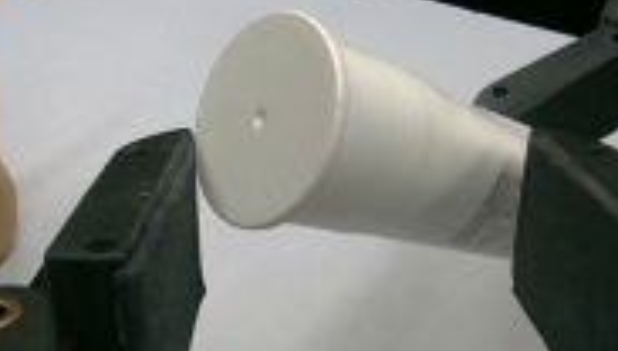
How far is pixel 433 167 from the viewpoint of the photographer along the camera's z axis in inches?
4.06

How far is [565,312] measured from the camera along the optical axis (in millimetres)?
75

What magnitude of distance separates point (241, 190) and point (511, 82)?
0.224 ft

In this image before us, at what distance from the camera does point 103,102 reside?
1.195ft

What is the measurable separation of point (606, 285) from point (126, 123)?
0.31 meters

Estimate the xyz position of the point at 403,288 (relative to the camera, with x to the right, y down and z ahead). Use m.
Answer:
(0.035, 0.042, 0.269)

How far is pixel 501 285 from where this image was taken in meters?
0.27

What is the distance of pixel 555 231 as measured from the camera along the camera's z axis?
7.8cm

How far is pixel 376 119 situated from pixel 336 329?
165mm

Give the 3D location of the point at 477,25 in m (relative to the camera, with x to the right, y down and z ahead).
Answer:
(0.111, -0.098, 0.488)

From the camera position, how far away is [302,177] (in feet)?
0.30

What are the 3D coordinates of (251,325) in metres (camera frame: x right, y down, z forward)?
(-0.019, 0.051, 0.247)

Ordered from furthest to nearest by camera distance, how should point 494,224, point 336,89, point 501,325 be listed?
point 501,325 > point 494,224 > point 336,89

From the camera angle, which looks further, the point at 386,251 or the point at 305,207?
the point at 386,251

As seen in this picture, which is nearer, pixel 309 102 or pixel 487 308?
pixel 309 102

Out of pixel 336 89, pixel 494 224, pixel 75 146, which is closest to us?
pixel 336 89

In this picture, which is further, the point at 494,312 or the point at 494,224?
the point at 494,312

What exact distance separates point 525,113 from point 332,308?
0.14m

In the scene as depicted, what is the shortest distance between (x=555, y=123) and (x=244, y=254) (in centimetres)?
16.0

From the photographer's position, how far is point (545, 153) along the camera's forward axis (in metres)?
0.08

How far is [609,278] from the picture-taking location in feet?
0.22

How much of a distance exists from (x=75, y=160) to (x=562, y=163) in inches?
10.81

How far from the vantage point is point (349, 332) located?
0.25 metres
